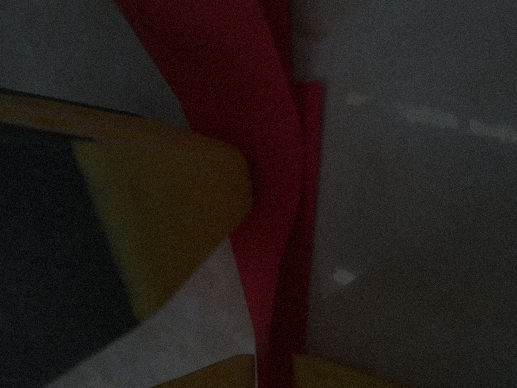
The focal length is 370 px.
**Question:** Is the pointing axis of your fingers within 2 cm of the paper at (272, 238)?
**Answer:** no

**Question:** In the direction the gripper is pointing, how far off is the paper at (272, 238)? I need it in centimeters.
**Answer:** around 0.9 cm

